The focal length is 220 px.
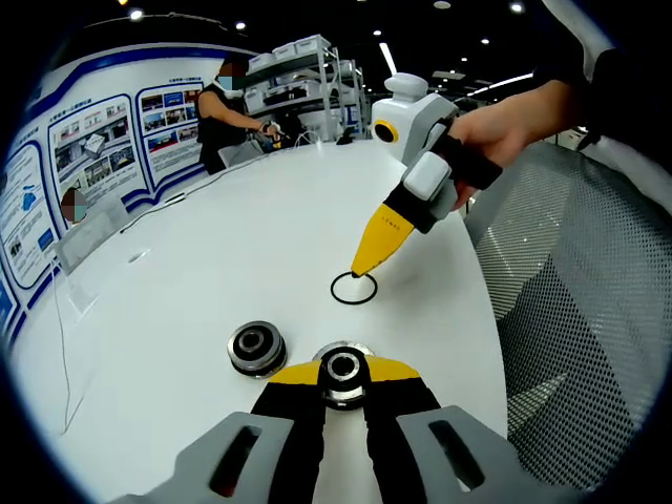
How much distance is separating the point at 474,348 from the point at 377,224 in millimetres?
117

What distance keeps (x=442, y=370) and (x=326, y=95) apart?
2256 millimetres

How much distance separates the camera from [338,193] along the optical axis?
442mm

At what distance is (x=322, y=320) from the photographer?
17.7 centimetres

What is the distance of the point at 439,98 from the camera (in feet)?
0.492

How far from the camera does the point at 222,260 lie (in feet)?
0.895

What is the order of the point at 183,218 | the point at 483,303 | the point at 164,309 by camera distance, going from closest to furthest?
the point at 483,303
the point at 164,309
the point at 183,218

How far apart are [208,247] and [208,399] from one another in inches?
10.14

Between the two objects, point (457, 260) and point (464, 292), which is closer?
point (464, 292)

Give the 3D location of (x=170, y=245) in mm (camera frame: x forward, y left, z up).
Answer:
(347, 340, 27)

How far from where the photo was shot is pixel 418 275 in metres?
0.211

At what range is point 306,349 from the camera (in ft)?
0.510

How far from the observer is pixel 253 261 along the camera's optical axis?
0.859ft

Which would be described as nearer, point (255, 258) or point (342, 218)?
point (255, 258)

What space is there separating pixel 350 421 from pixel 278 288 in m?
0.145

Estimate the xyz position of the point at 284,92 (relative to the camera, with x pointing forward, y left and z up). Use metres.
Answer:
(1.799, 0.603, 1.726)

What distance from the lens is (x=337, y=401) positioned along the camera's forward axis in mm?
105

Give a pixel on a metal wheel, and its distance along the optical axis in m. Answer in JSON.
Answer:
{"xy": [343, 368], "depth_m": 0.125}
